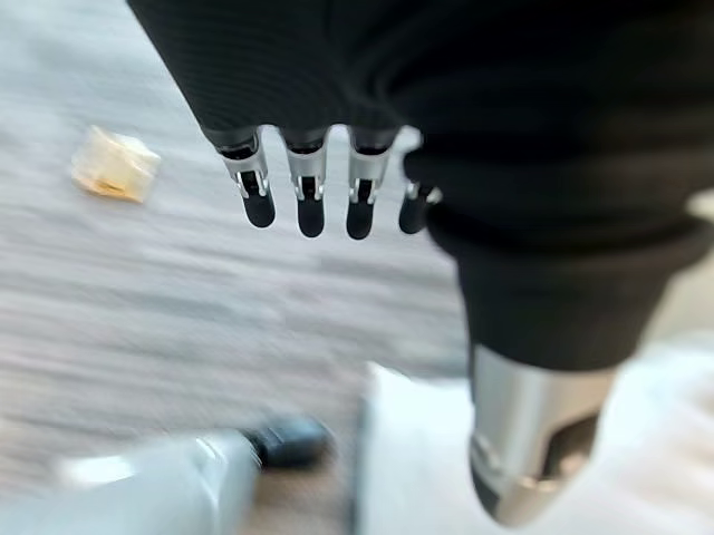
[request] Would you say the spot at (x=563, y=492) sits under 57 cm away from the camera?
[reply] Yep.
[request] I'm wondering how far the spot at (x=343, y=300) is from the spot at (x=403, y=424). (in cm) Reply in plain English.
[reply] They're about 24.2 cm apart.
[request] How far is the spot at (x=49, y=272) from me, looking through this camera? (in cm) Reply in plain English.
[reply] Roughly 58.8 cm.
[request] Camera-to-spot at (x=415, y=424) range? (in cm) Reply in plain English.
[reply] It's 43.8 cm away.
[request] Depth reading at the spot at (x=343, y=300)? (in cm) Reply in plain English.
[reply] I'd estimate 62.1 cm.
